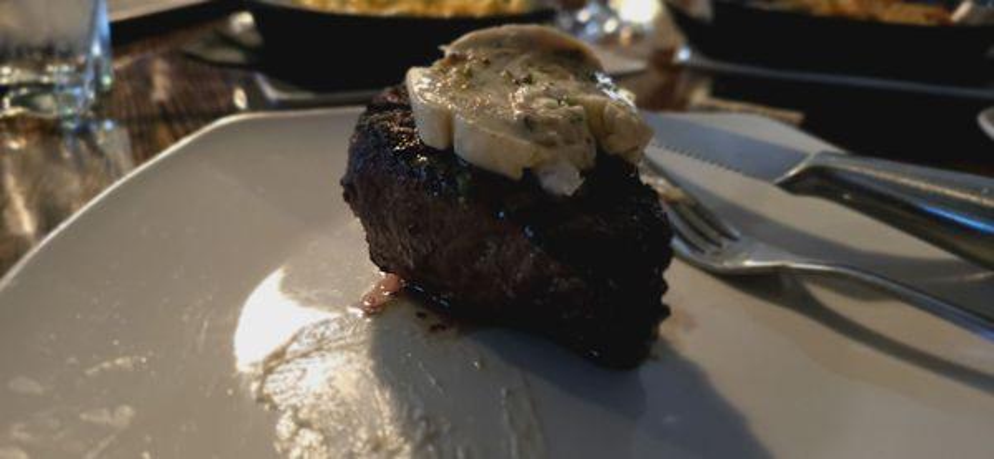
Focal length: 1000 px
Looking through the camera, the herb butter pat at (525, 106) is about 211mm away.
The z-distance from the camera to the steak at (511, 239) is 209mm.
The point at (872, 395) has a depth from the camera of 203mm.
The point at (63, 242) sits 217mm from the camera.
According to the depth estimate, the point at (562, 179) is 205mm from the camera.
